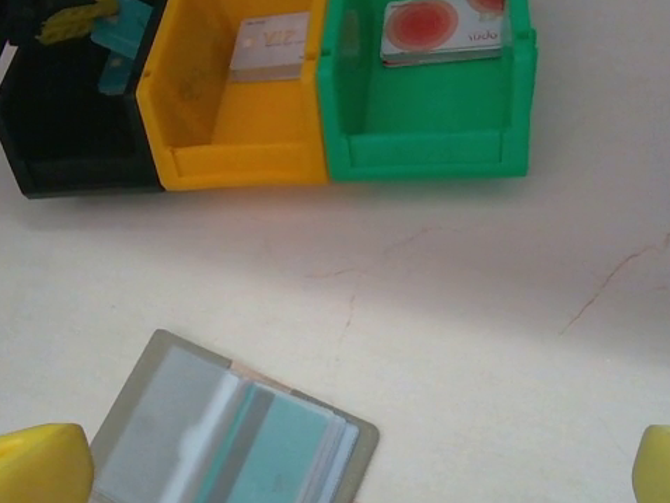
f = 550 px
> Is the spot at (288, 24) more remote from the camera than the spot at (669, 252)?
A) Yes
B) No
A) Yes
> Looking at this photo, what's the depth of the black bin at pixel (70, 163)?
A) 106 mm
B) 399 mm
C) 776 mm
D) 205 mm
B) 399 mm
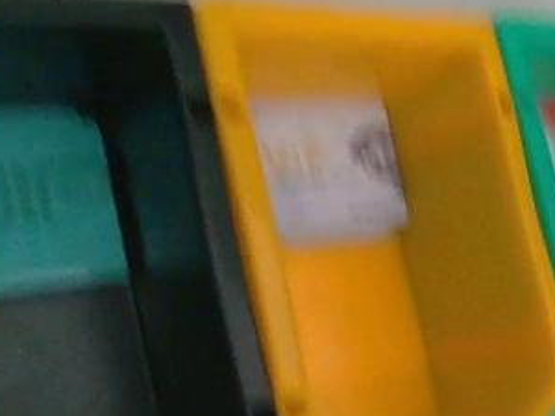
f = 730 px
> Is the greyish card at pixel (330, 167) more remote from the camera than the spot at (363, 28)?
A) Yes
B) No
A) Yes
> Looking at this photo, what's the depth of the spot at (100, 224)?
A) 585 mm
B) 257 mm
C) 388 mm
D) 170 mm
B) 257 mm
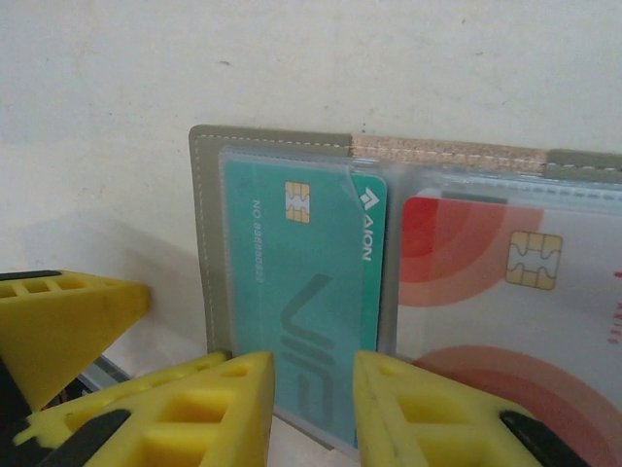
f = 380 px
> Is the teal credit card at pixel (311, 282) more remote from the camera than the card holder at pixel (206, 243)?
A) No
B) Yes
A) No
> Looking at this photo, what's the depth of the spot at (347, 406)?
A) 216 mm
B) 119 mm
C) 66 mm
B) 119 mm
